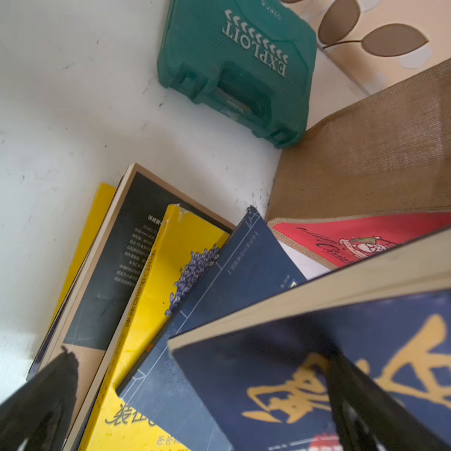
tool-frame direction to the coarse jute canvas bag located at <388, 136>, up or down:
Up.
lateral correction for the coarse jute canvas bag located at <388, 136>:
Right.
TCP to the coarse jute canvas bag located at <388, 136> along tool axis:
27.5 centimeters.
